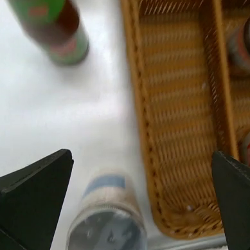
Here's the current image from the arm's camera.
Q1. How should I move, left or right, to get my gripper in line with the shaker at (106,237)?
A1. That's left.

